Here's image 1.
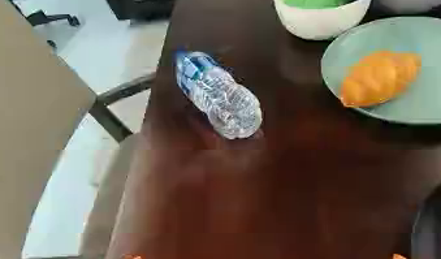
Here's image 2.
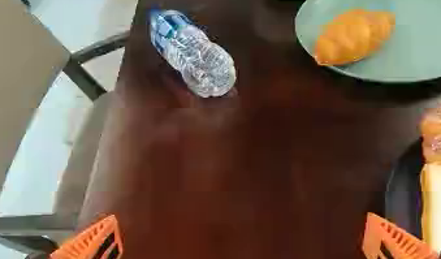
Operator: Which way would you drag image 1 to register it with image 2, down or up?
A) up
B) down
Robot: A) up
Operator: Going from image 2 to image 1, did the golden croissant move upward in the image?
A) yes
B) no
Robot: B) no
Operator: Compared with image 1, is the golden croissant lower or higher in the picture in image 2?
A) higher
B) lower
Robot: A) higher
